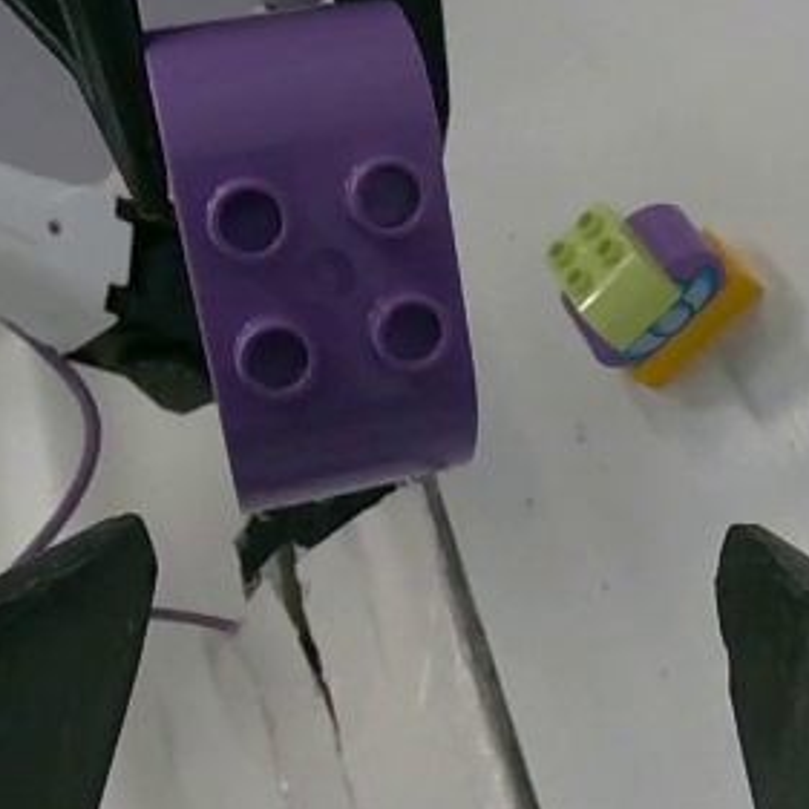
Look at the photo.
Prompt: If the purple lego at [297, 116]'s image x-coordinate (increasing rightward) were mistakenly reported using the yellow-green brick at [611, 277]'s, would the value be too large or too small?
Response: too large

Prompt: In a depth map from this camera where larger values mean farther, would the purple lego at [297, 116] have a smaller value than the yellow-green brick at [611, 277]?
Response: yes

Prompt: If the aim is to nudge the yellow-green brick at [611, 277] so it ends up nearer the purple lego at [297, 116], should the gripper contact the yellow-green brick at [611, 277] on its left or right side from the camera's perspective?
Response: right

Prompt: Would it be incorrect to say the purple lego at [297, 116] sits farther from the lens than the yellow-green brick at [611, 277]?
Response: yes

